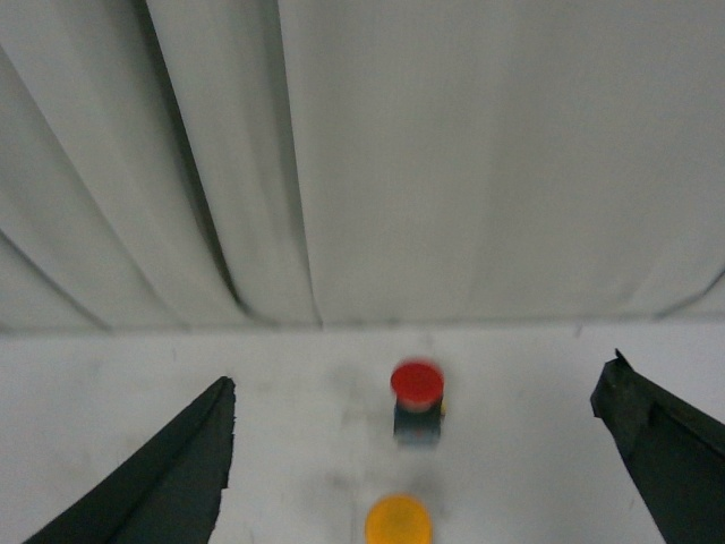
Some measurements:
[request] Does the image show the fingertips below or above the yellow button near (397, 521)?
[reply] above
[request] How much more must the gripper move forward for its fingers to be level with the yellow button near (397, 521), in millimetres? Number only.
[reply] 74
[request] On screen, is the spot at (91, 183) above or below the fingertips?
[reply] above
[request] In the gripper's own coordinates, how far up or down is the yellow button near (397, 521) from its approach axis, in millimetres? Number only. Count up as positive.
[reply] -176
